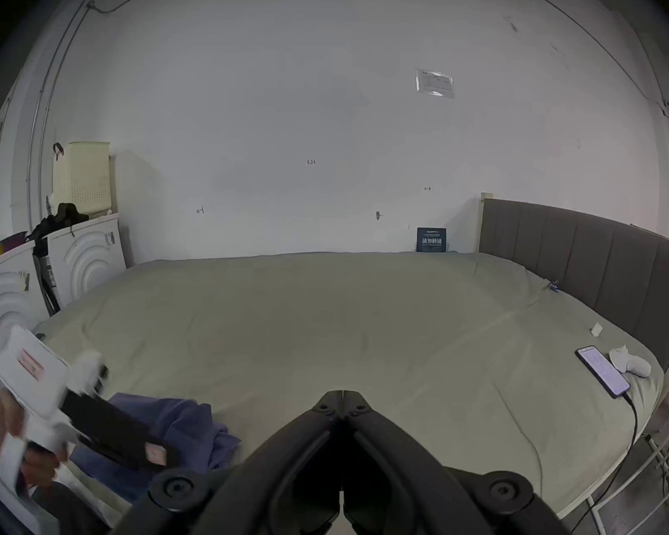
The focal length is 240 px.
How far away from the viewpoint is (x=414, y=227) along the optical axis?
4.080ft

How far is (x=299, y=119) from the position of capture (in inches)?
42.29

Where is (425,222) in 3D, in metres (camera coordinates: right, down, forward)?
(0.499, -0.257, 1.234)

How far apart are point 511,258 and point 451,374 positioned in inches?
32.55

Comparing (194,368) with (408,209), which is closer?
(194,368)

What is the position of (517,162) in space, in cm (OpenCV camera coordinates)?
(114.1, -70.2, 111.3)

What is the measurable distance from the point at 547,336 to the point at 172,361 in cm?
80.9

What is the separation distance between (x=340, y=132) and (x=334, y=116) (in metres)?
0.10

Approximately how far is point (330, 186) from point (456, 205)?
2.317 ft

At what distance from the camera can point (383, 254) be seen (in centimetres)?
115.7

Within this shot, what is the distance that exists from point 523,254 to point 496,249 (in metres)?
0.22

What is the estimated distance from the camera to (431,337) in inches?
17.51

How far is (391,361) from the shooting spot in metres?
0.38

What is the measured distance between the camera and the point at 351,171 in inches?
45.66

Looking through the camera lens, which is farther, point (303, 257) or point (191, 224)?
point (191, 224)

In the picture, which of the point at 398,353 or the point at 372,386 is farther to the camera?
the point at 398,353

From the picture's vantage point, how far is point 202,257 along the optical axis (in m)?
1.27

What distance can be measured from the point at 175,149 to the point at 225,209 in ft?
1.69

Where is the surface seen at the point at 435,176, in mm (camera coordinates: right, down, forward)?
(543, -505, 1162)

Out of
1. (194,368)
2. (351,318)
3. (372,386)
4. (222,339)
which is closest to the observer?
(372,386)

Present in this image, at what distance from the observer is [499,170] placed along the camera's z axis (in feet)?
3.72

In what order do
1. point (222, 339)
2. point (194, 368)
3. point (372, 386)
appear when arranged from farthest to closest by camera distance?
1. point (222, 339)
2. point (194, 368)
3. point (372, 386)

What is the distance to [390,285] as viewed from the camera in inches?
28.62
